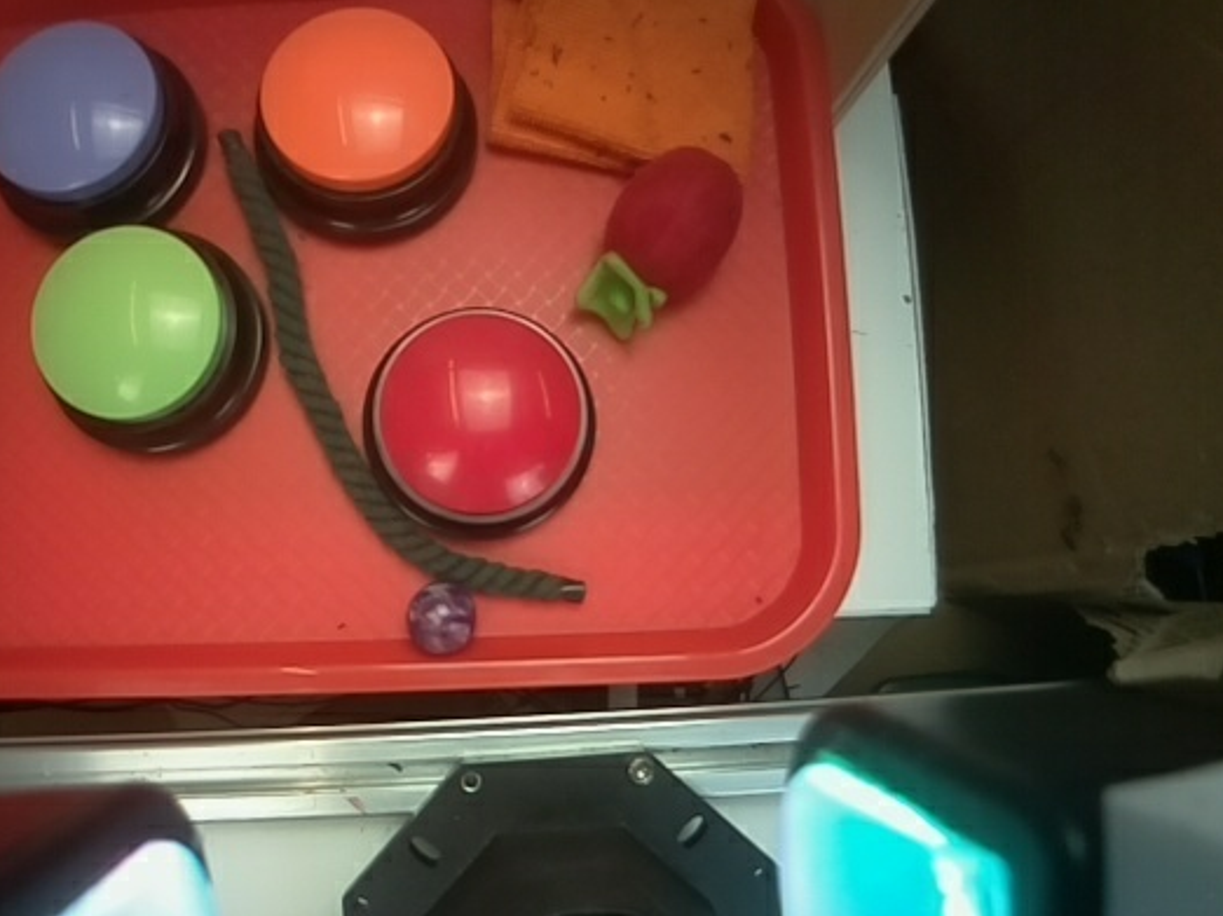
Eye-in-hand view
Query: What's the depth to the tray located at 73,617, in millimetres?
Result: 291 millimetres or so.
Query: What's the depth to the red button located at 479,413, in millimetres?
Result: 267 millimetres or so.
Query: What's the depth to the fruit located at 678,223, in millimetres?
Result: 269 millimetres or so.
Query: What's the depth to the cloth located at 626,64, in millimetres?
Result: 297 millimetres or so.
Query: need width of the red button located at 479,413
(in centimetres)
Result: About 7.9 centimetres across.
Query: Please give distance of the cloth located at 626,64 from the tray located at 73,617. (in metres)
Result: About 0.306 metres, straight-line.
